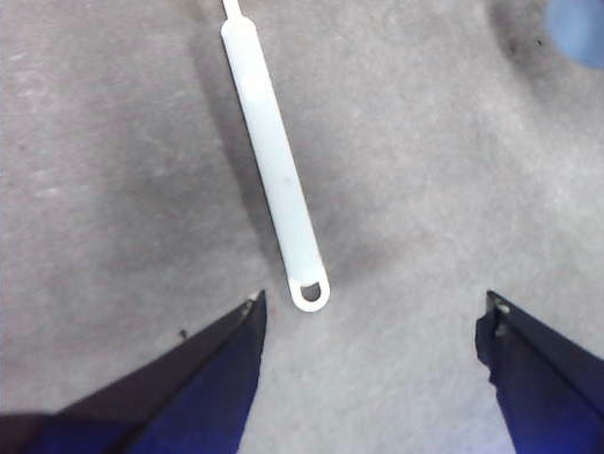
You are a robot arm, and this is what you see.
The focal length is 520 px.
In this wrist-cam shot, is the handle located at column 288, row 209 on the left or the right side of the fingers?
left
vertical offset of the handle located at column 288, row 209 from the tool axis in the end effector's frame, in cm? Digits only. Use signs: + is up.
-2.5
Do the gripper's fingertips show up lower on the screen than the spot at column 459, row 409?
no
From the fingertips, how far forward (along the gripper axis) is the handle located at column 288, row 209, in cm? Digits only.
13.7
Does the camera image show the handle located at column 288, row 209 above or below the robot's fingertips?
above
